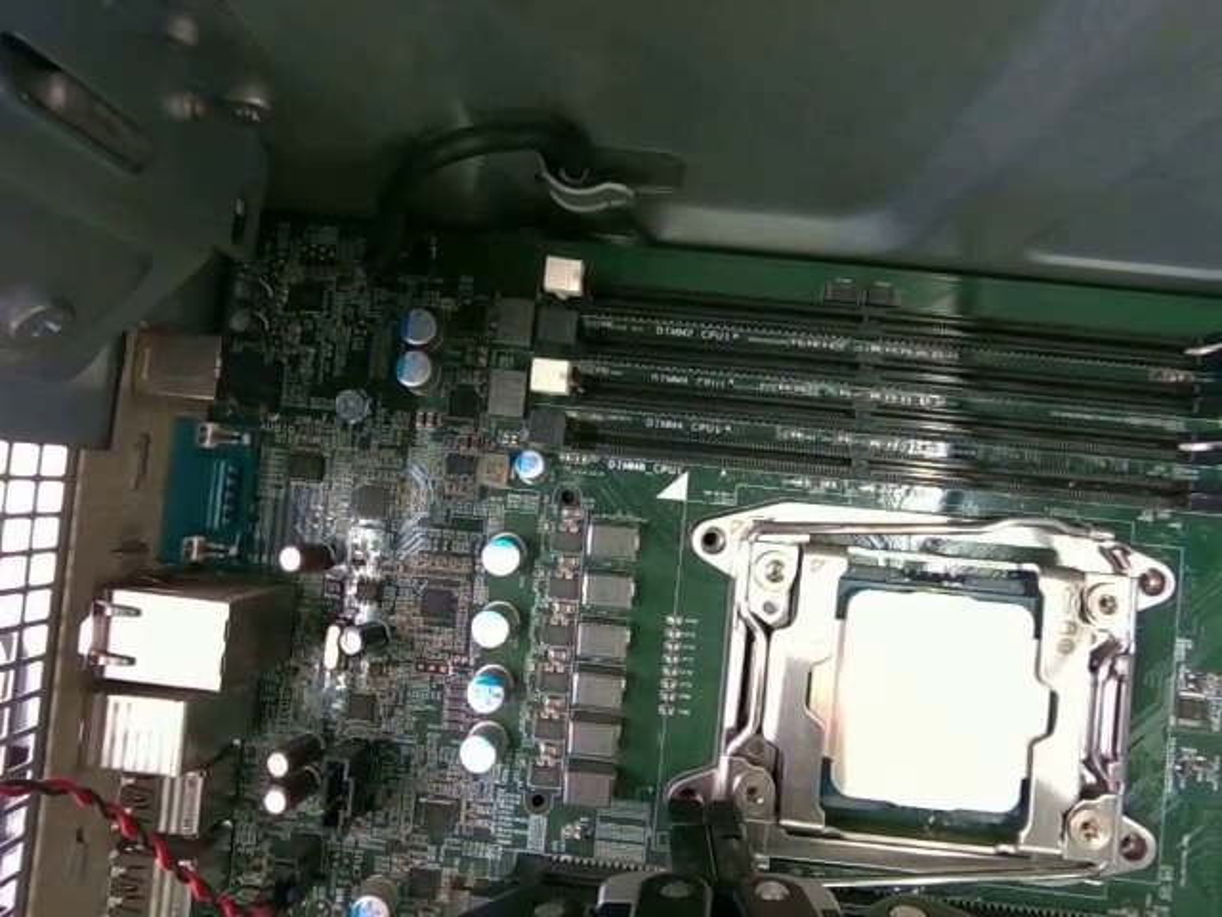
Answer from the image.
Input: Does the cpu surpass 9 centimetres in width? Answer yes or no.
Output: No.
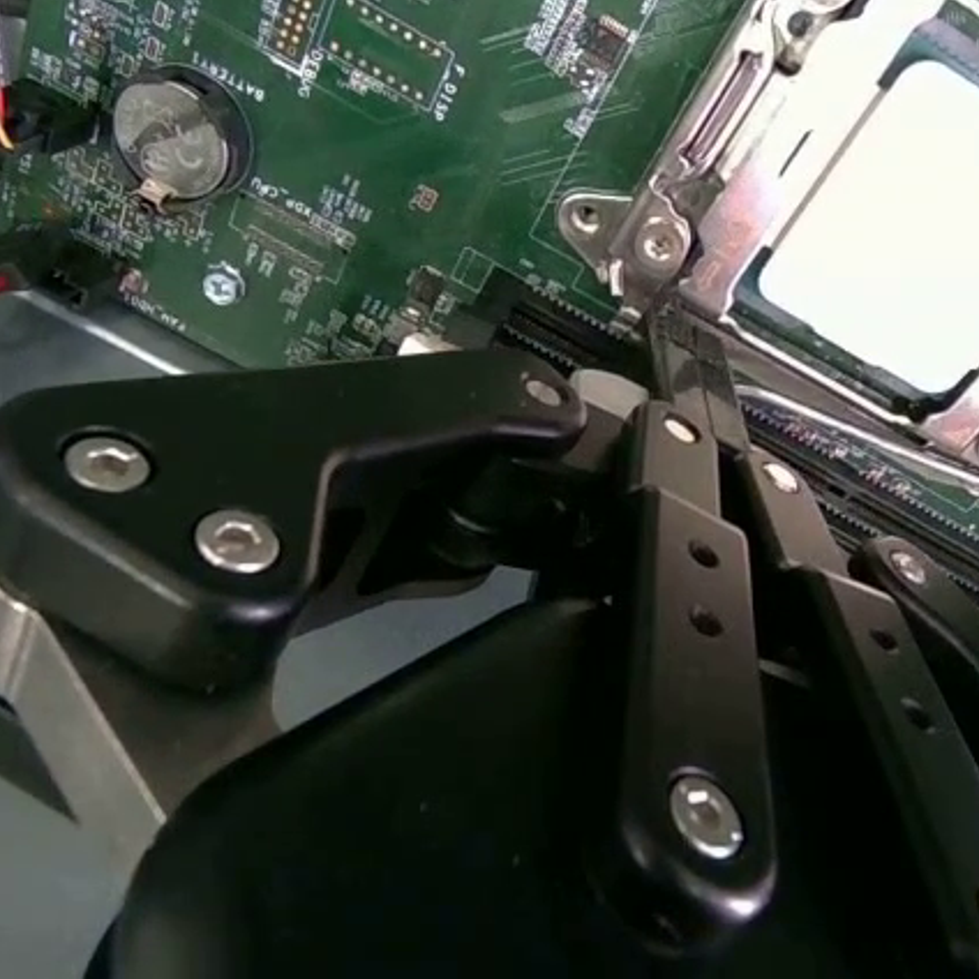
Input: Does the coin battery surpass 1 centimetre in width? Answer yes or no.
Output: Yes.
